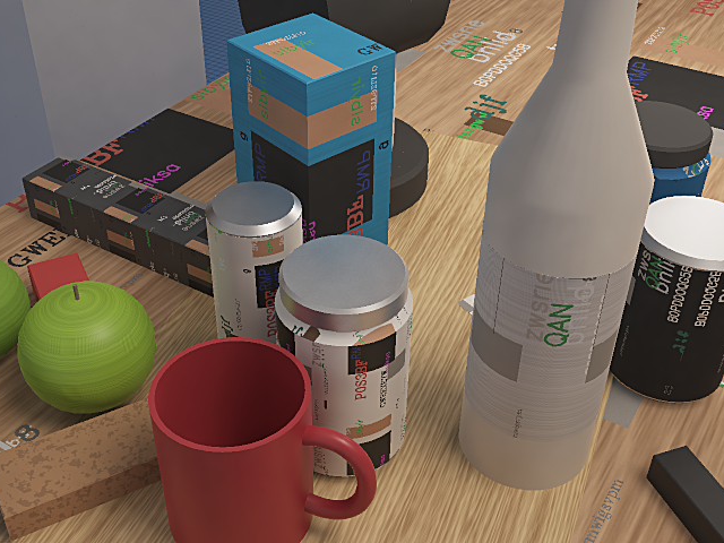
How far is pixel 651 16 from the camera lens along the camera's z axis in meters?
1.084

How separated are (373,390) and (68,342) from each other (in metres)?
0.175

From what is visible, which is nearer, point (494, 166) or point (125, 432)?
point (494, 166)

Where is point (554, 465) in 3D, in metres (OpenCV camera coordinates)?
(0.106, 0.107, 0.510)

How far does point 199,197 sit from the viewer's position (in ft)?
2.488

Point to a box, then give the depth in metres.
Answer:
[123,220], 0.662 metres

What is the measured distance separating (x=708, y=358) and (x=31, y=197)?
1.647ft

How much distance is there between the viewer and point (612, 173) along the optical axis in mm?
406

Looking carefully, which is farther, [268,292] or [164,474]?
[268,292]

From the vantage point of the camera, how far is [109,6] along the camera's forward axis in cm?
158.6

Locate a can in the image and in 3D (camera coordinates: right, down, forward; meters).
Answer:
(687, 298), at (0.183, 0.015, 0.524)

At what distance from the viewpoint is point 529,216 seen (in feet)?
1.372

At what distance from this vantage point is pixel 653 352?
0.555 metres

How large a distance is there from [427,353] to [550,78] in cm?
24.9

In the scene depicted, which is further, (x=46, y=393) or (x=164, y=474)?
(x=46, y=393)

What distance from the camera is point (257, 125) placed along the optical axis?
54.8cm

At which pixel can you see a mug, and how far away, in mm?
(251,476), 433 mm

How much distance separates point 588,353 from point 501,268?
64mm

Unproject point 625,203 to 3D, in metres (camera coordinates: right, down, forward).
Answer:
(0.116, -0.030, 0.411)

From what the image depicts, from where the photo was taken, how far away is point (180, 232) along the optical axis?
0.650 m
